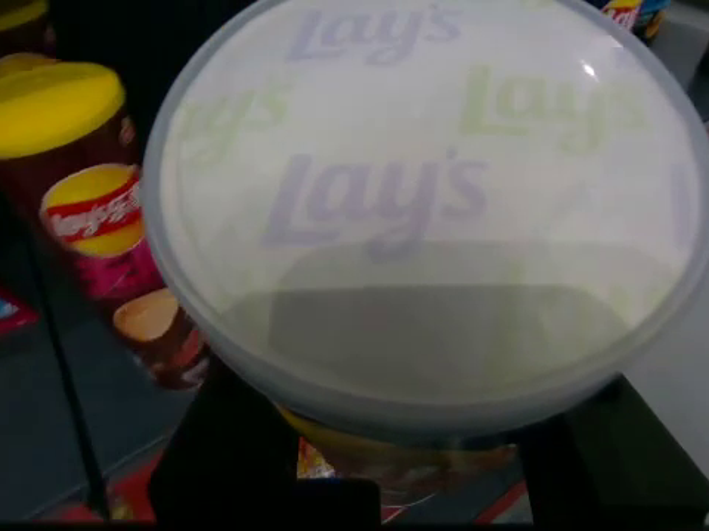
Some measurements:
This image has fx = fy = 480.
3D distance between the spot at <28, 354> and the spot at <135, 488>:
16.3 centimetres.
3D distance between the spot at <148, 309> and the spot at <102, 87>:
12.1 centimetres.
3D distance between the spot at <160, 73> and the spot at <16, 165>:
31.0 centimetres.
the spot at <16, 165> camera depth:
20.8 centimetres.
nearer to lens (the spot at <28, 354> / the spot at <118, 157>):
The spot at <118, 157>.
